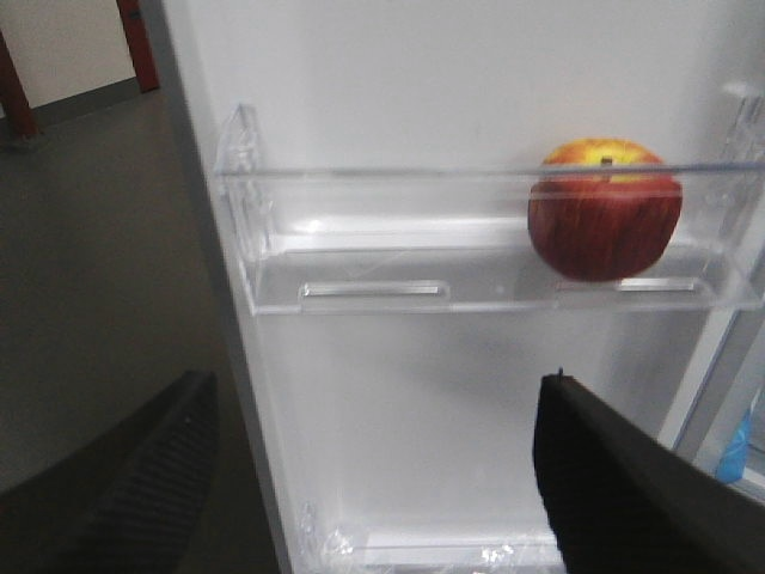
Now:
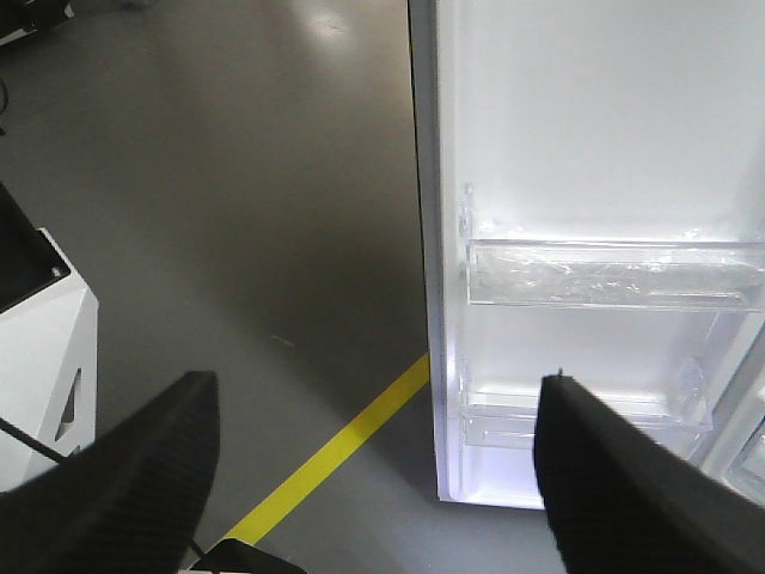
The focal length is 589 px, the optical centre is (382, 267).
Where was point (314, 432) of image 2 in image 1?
out of view
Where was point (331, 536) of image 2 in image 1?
out of view
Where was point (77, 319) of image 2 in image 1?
out of view
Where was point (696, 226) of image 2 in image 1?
[520, 538]
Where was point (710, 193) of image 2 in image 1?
[527, 514]
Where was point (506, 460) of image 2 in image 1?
out of view
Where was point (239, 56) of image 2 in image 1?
[124, 210]
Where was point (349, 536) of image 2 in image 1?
out of view
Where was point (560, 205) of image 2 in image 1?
[394, 525]
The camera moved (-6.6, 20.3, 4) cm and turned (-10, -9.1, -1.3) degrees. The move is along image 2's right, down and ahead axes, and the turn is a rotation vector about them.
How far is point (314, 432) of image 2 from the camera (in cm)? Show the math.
Match in image 1: out of view, so can't triangulate
Depth by eye: about 124.8 cm
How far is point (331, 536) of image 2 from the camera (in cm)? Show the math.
Match in image 1: out of view, so can't triangulate
Depth by eye: about 110.0 cm
